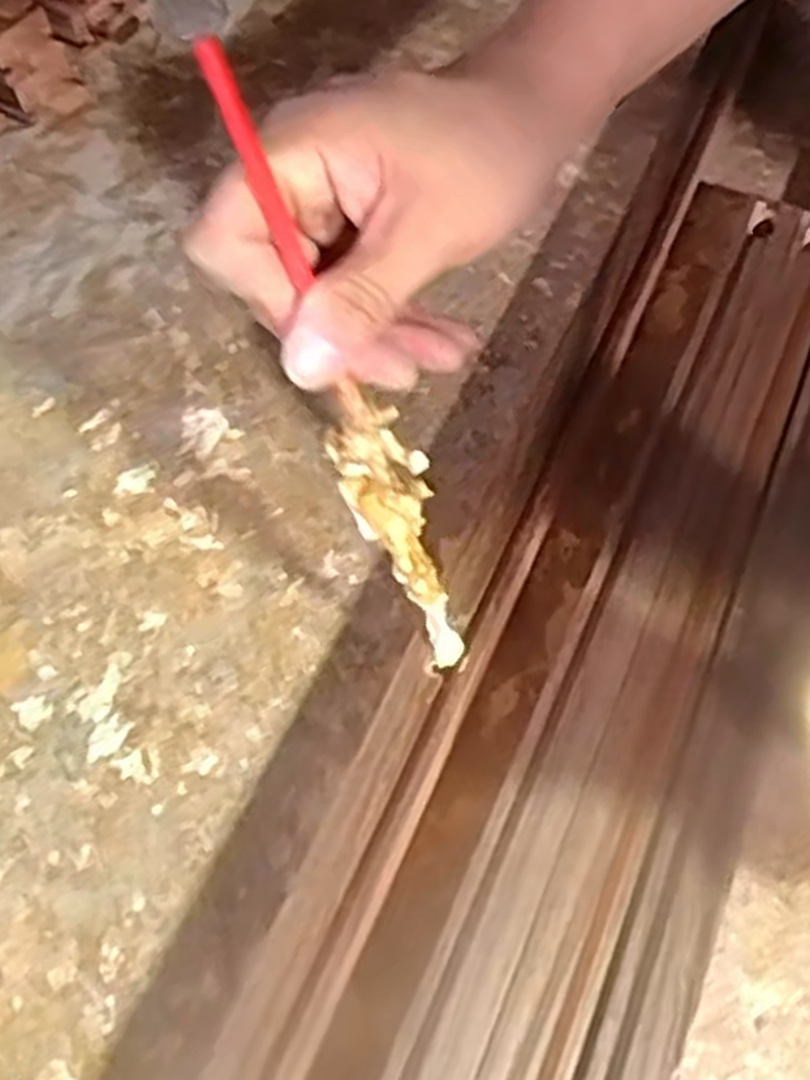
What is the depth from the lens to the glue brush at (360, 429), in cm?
34.7
